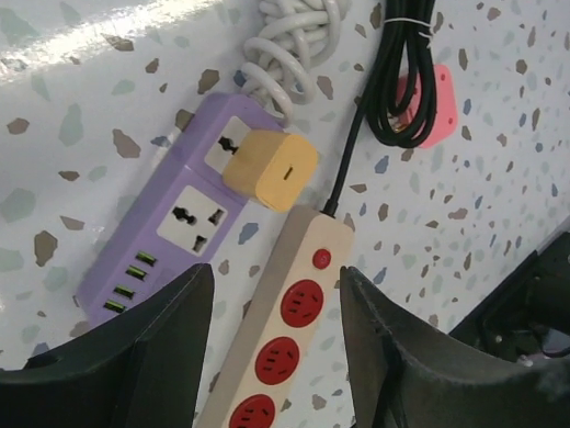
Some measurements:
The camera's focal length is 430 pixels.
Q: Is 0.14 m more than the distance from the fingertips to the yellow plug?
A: yes
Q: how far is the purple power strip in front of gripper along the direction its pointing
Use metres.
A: 0.080 m
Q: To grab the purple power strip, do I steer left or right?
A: left
